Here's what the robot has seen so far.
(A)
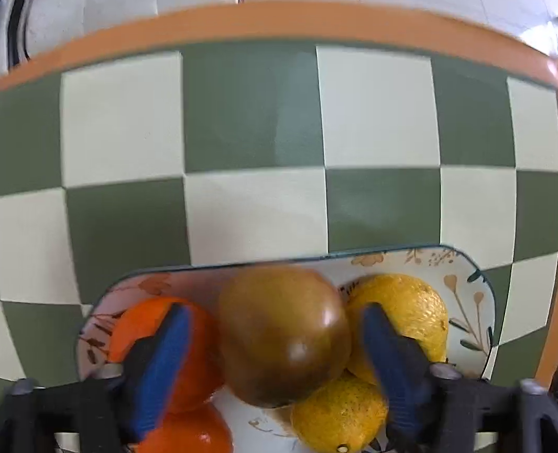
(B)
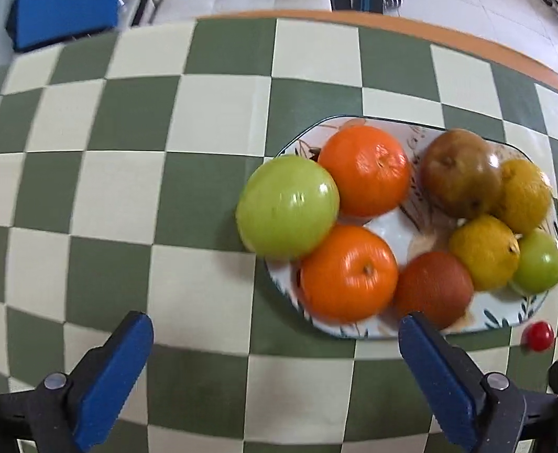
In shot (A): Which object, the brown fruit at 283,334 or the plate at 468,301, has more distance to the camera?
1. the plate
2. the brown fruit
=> 1
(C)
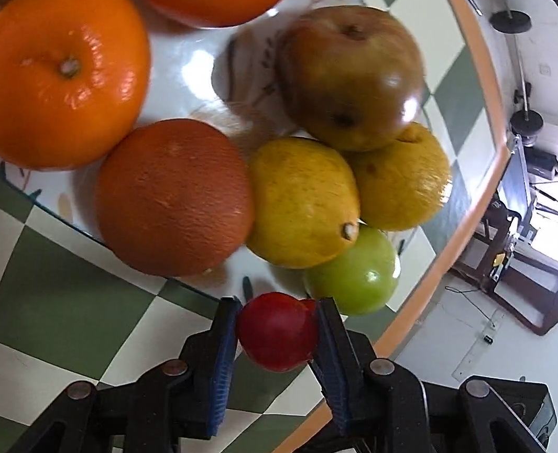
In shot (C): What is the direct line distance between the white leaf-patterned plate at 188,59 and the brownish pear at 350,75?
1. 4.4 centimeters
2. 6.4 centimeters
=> 2
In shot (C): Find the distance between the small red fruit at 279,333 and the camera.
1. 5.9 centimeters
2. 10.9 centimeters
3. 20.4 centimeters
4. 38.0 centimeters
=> 2
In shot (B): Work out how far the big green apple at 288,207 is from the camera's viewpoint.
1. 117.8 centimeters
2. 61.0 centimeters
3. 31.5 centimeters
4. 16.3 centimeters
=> 4
